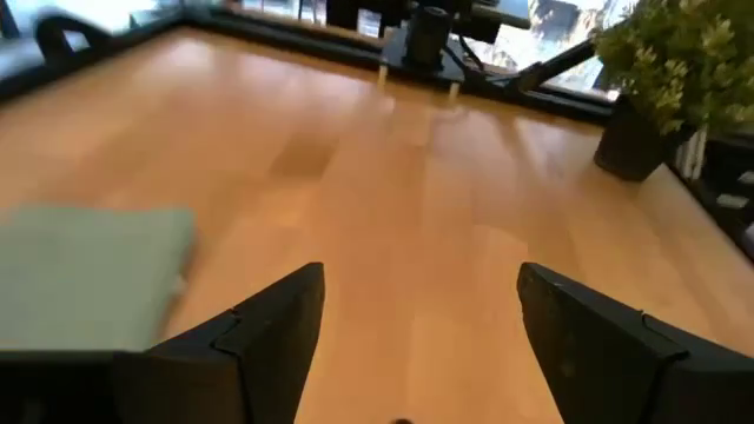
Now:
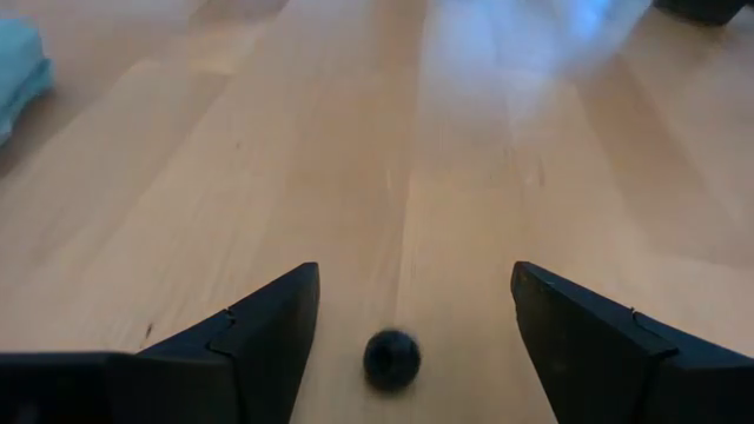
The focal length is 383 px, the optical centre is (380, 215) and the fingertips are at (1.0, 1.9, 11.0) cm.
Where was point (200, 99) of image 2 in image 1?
[281, 249]
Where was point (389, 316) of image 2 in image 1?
[400, 410]
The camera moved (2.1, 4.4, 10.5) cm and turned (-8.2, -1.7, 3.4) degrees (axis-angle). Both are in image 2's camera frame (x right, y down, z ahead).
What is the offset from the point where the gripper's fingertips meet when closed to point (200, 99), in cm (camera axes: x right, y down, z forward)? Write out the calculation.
Same point in image 1: (281, 249)
Lens distortion: small
Corrected for the turn = (281, 249) rotated by (8.2, 1.7, -3.4) degrees = (294, 199)
Disparity in y = 199 - 99 = 100 px
Pixels from centre = 199 - 215 = -16 px
Depth = (focal length * move down - pixels from centre * move ahead) / disparity = (383 * 4.4 - (-16) * 10.5) / 100 = (1685.2 - (-168)) / 100 = 1853.2 / 100 = 18.5 cm
Right of the camera = (x - centre x) * depth / focal length = (200 - 380) * 18.5 / 383 = -8.7 cm
Down from the camera = (y - centre y) * depth / focal length = (99 - 215) * 18.5 / 383 = -5.6 cm
From the fingertips = (right, down, depth) - fingertips = (-8.7, -5.6, 18.5) - (1.0, 1.9, 11.0) = (-9.7, -7.5, 7.5) cm
Between the fingers? no
